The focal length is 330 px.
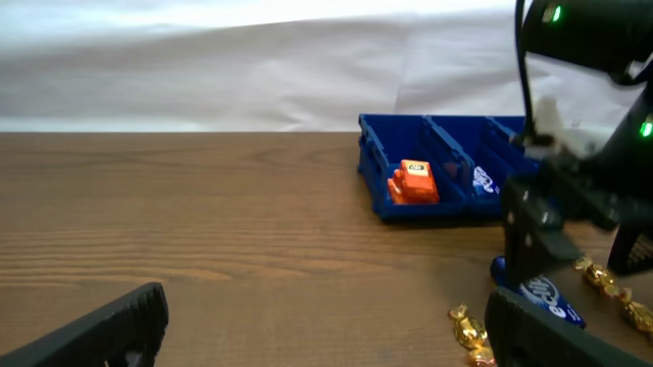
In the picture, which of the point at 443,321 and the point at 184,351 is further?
the point at 443,321

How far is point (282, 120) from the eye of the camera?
1.973 feet

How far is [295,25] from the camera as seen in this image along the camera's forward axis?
20.42 inches

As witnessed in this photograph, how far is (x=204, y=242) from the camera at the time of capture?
14.22 inches

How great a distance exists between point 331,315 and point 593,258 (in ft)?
0.984

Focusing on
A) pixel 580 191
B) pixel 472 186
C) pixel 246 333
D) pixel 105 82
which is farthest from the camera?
pixel 105 82

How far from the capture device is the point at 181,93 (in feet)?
1.853

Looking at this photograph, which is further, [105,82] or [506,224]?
[105,82]

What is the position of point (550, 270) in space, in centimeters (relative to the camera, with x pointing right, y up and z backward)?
(14.5, -5.4, -20.5)

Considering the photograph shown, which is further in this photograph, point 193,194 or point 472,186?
point 193,194

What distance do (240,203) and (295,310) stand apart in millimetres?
179

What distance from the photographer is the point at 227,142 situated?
57.7cm

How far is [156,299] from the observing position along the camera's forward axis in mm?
95

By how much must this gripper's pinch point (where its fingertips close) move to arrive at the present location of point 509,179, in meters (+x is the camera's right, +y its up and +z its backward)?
(0.136, 0.039, -0.139)

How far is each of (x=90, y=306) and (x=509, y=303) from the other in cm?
33.1

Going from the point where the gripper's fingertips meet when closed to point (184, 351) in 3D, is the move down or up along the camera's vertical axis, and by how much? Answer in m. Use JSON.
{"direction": "down", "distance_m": 0.094}

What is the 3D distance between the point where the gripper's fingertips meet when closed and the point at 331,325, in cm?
20.2

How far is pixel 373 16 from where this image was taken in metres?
0.518

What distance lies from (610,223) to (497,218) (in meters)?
0.243

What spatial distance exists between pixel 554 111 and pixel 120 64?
596 millimetres

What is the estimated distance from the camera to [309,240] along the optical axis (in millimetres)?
371

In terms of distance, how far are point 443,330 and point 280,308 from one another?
0.465 ft

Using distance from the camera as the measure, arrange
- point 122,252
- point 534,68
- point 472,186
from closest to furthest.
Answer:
point 122,252 < point 472,186 < point 534,68

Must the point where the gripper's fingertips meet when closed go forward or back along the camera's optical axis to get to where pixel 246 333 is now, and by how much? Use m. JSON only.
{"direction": "forward", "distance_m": 0.174}

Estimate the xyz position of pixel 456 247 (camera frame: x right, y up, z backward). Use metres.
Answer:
(0.154, -0.070, -0.369)

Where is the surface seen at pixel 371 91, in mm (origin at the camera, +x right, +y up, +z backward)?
(93, 165, -584)

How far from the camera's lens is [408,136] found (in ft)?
1.625
